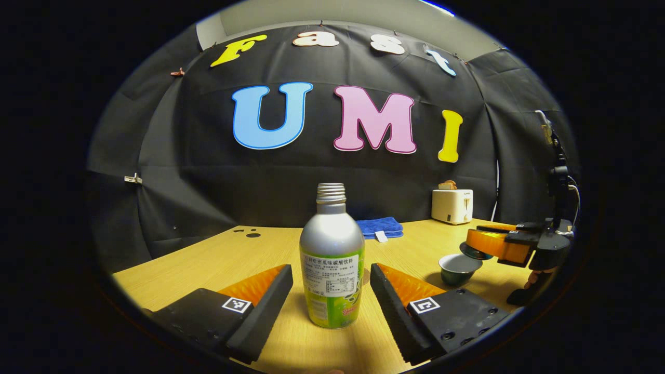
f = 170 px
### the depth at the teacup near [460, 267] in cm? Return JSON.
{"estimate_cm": 17.6}

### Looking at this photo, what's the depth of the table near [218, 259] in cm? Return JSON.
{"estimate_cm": 27.7}

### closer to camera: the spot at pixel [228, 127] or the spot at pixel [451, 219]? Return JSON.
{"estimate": "spot at pixel [228, 127]"}

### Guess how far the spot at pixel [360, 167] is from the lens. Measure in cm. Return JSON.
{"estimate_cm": 56.5}

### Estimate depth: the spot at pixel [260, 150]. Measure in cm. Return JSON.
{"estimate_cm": 50.4}

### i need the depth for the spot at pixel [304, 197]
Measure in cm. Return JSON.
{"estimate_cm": 55.1}

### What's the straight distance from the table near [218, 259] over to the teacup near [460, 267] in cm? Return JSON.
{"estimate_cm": 46.9}

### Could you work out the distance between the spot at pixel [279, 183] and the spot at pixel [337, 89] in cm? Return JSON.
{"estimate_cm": 43.8}

